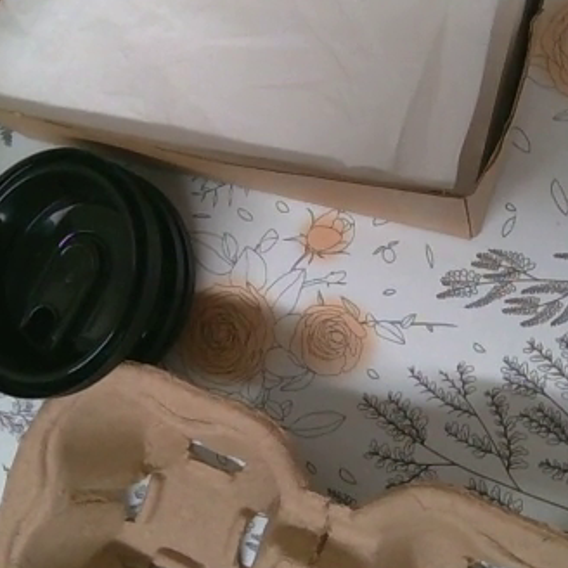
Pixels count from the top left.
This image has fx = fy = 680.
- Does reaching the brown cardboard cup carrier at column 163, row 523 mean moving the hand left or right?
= left
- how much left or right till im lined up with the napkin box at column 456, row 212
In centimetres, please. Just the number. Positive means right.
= 6.2
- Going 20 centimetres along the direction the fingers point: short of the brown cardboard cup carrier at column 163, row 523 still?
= no
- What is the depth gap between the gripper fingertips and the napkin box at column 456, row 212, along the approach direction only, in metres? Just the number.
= 0.119
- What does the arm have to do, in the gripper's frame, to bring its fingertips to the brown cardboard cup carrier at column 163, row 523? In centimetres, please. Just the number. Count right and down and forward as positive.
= -3.3, 13.7, 11.5
